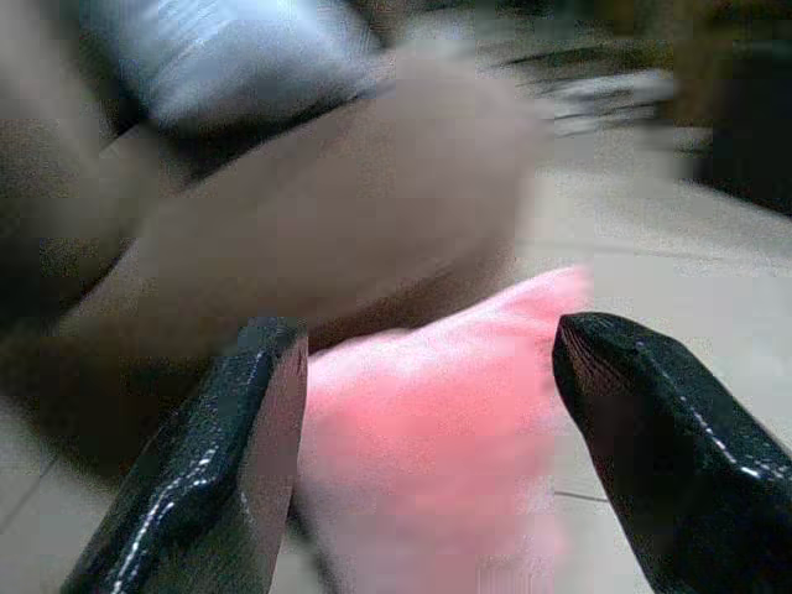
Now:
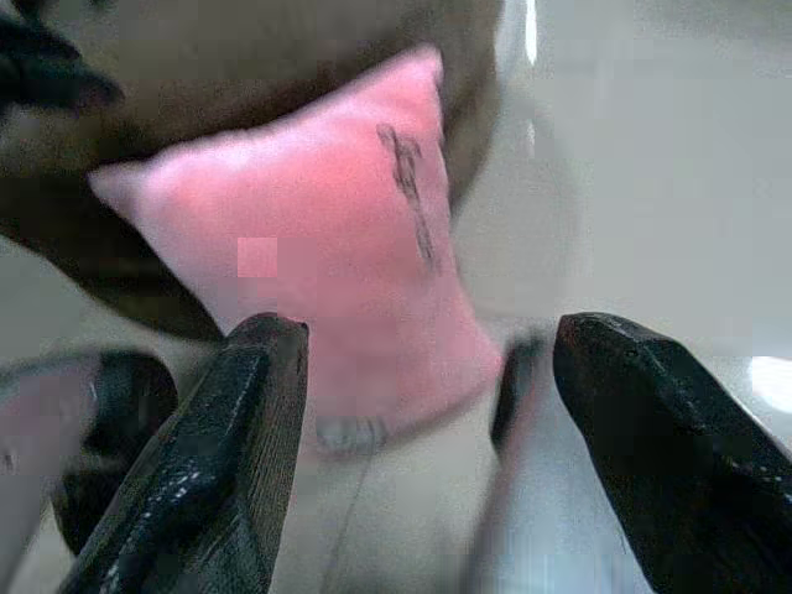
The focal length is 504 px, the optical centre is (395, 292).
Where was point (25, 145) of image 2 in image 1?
[160, 339]
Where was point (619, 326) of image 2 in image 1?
on the gripper
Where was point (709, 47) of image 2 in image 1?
[656, 249]
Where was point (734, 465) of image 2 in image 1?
on the gripper
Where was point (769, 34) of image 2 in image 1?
[696, 245]
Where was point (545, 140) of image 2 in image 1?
hidden
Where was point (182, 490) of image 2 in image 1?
on the gripper
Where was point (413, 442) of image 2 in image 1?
out of view
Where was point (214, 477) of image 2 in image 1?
on the gripper
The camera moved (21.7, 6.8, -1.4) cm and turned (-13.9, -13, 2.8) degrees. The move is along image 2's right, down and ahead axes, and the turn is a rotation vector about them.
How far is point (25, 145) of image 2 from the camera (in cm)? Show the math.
Match in image 1: (160, 339)
Lens distortion: small
Without the rotation = (160, 339) rotated by (13.9, 13, -2.8) degrees = (287, 225)
Disparity in x = 287 - 25 = 262 px
Pixels from centre = 287 - 395 = -108 px
Depth = (focal length * move right - pixels from centre * move ahead) / disparity = (504 * 21.7 - (-108) * (-1.4)) / 262 = (10936.8 - 151.2) / 262 = 10785.6 / 262 = 41.2 cm
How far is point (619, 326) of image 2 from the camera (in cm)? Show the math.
Match in image 1: it moves with the camera, so can't triangulate
Depth by eye ~ 8.7 cm
